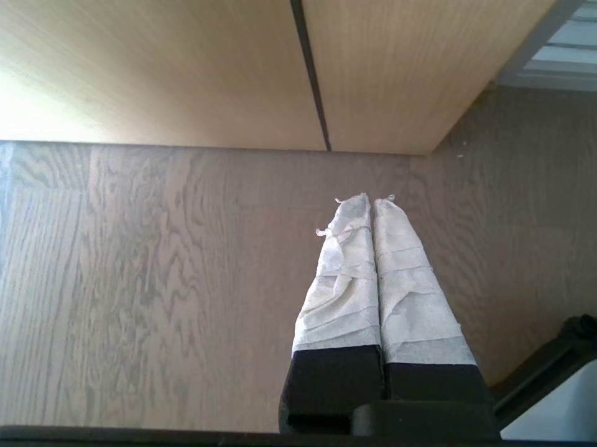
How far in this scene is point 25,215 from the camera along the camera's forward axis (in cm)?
68.7

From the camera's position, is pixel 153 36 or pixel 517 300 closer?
pixel 153 36

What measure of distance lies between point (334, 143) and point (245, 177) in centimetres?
16.0

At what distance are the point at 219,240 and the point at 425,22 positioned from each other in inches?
18.19

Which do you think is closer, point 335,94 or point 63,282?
point 335,94

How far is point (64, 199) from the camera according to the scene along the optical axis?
68.1 cm

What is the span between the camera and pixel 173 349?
64.1 centimetres

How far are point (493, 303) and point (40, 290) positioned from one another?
0.715 meters

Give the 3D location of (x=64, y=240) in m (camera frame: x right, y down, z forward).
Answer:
(-0.373, 0.028, 0.676)

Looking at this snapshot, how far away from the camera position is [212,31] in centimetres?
30.3

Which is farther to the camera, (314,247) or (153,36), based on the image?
(314,247)

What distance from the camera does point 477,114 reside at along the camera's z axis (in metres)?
0.615

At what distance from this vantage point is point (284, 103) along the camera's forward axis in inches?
17.22

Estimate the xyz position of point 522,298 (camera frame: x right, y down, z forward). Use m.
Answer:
(0.340, 0.114, 0.583)

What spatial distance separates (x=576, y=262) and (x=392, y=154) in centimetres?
32.5

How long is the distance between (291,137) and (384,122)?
0.139 m

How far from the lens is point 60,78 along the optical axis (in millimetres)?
411

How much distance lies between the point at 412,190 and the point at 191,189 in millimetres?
348

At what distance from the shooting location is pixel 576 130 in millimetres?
591

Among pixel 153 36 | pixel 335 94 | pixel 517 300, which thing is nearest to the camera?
pixel 153 36

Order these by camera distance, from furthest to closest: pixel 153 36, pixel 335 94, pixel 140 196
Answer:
pixel 140 196
pixel 335 94
pixel 153 36

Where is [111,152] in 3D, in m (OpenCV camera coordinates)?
(-0.301, -0.115, 0.677)

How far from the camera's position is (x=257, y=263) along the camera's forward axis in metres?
0.637
